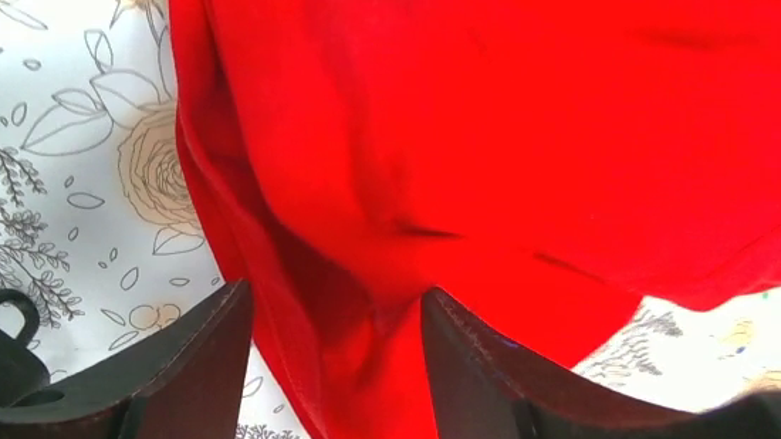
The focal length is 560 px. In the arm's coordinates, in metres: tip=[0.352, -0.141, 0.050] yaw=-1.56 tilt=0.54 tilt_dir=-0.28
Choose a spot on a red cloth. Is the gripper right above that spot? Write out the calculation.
Red cloth: pixel (541, 121)
Where the gripper would land: (324, 269)
Gap right in the picture ≈ 0.062 m
Gap up in the picture ≈ 0.042 m
Picture right, in the arm's axes = (cos(yaw), sin(yaw)) = (cos(-1.56), sin(-1.56)) = (0.011, -1.000)
Picture up, in the arm's axes = (-sin(yaw), cos(yaw)) = (1.000, 0.011)
Move = gap right * picture right + gap up * picture up = 0.062 * (0.011, -1.000) + 0.042 * (1.000, 0.011) = (0.043, -0.062) m
Goal = tip + move = (0.352, -0.141) + (0.043, -0.062) = (0.395, -0.203) m
Distance to move = sqrt(0.043^2 + (-0.062)^2) = 0.075 m
Lined up (within 0.02 m)? 0.075 >= 0.02, so no
